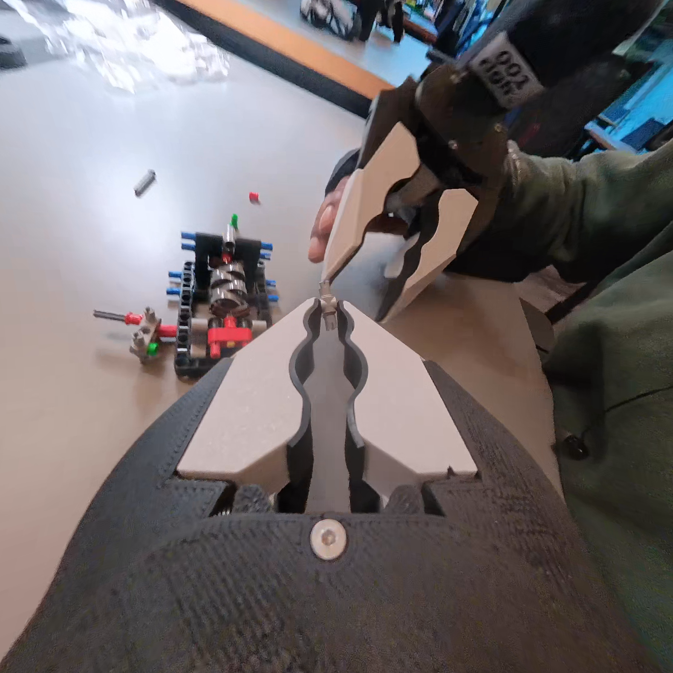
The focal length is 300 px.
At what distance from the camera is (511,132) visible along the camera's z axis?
3.298 ft

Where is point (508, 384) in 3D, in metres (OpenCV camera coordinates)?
(0.147, 0.040, 0.264)

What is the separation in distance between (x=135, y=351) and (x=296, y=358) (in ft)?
0.342

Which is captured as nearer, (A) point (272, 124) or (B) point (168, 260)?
(B) point (168, 260)

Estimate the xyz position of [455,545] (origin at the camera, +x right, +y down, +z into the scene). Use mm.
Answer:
(19, 34, 51)

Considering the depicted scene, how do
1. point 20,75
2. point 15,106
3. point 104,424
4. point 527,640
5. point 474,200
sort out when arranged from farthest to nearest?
point 20,75 > point 15,106 > point 474,200 > point 104,424 > point 527,640

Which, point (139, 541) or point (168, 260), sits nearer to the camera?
point (139, 541)

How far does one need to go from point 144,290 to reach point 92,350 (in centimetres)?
4.9

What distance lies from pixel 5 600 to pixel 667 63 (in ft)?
23.990

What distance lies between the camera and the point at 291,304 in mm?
229

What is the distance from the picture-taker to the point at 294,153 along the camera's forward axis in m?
0.379

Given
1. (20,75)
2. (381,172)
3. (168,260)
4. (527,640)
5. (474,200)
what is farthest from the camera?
(20,75)

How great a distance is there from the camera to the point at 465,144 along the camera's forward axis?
0.184m

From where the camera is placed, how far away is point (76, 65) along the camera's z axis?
1.044 feet

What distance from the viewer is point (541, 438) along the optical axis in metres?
0.240

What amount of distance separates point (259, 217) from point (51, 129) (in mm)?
181

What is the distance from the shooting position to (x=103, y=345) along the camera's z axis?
16.2 cm

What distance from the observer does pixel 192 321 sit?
0.160 meters

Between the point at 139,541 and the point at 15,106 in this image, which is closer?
the point at 139,541

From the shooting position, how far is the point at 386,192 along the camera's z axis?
0.552 feet

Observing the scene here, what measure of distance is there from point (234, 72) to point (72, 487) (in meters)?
0.602

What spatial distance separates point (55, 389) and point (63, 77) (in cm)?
35.5

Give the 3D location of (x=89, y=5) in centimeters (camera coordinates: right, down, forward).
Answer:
(-30.8, -41.2, 36.4)
